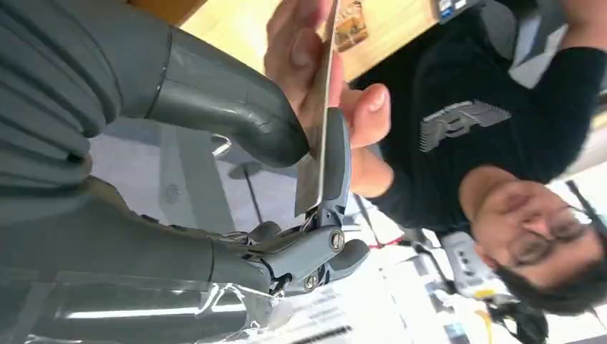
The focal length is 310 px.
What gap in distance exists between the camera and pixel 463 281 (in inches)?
68.13

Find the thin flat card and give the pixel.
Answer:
(319, 122)
